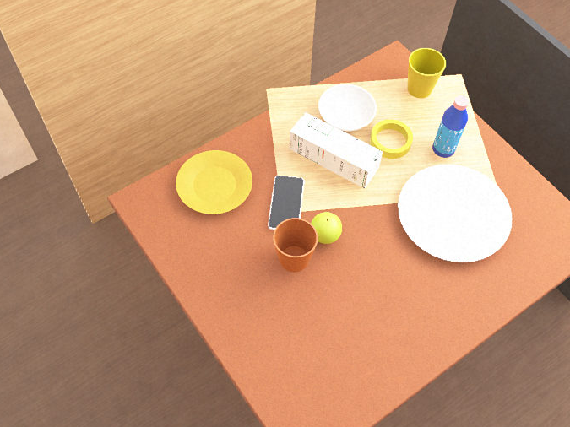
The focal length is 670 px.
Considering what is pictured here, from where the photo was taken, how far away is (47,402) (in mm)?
1888

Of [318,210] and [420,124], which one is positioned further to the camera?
[420,124]

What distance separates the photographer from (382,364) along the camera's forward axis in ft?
4.31

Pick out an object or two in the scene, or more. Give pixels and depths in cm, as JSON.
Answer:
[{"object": "bottle", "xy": [451, 127], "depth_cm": 147.8}, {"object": "bowl", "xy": [347, 107], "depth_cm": 163.8}, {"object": "box", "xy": [334, 150], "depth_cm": 149.1}]

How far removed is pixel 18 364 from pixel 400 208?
1.22m

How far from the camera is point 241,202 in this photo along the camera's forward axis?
4.857 feet

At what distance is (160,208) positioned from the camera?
148.8cm

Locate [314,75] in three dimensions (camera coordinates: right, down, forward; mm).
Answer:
(112, -522, 2528)

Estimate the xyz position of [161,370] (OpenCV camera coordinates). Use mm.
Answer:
(-359, 457, 1940)

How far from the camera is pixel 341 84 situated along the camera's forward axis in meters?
1.64

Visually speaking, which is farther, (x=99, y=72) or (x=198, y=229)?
(x=99, y=72)

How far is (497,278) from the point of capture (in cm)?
141.4

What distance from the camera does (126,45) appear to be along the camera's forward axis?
67.16 inches

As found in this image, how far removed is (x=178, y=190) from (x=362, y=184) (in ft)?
1.36

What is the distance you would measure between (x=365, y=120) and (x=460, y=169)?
10.09 inches

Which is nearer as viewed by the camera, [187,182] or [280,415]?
[280,415]

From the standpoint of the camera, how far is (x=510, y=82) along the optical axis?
1806 mm

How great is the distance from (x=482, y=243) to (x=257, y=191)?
20.14 inches
